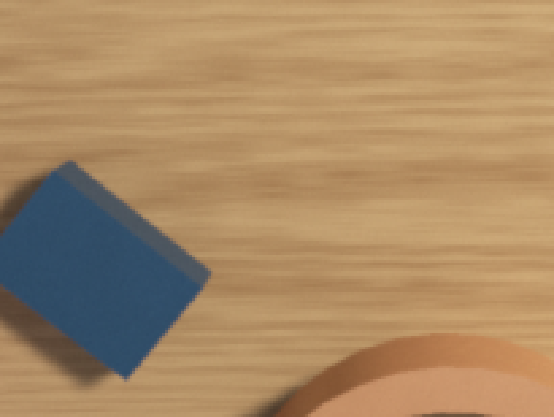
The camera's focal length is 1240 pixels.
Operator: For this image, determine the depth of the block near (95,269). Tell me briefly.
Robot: The camera sees the block near (95,269) at a depth of 25.8cm.
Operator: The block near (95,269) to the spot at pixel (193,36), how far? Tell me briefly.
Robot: distance from the block near (95,269) to the spot at pixel (193,36) is roughly 5.2cm
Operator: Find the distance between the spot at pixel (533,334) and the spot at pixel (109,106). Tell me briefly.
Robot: Between the spot at pixel (533,334) and the spot at pixel (109,106), the distance is 10.4cm.
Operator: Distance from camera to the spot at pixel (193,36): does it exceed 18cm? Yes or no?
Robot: Yes
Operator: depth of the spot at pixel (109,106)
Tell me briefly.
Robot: The spot at pixel (109,106) appears at a camera distance of 26.6cm.
